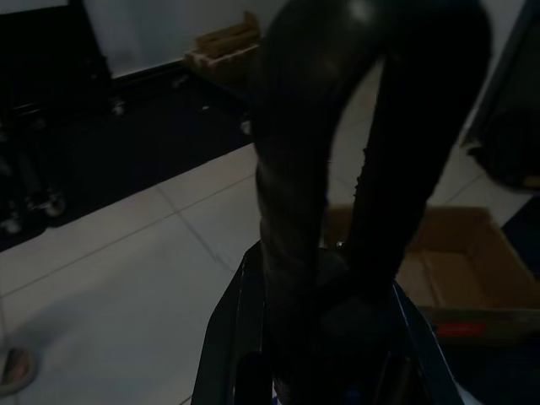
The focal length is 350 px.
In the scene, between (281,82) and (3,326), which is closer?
(281,82)

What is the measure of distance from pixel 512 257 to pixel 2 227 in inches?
59.35

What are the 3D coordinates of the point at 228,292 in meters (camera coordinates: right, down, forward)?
(-0.010, 0.020, 0.077)

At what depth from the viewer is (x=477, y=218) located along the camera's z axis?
907 mm

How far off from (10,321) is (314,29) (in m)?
1.157

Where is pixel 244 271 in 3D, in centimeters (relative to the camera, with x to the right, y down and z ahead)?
(-0.7, 1.6, 7.9)

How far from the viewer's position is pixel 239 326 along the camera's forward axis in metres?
0.066

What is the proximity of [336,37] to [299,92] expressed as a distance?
0.014 metres

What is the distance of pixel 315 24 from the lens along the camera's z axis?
0.198 ft

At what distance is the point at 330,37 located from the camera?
5.8 centimetres

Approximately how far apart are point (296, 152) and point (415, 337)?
0.148ft

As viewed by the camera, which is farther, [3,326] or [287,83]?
[3,326]

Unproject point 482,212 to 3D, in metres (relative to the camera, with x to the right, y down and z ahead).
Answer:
(0.553, 0.024, 0.896)

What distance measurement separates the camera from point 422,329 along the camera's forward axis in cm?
7.1

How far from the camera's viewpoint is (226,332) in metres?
0.067

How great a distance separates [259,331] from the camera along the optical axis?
6.5 cm

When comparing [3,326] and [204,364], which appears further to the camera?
[3,326]

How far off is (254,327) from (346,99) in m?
0.045

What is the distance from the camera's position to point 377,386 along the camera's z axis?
6.7 centimetres

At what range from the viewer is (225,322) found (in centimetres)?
6.9

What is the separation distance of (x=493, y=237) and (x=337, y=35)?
991mm
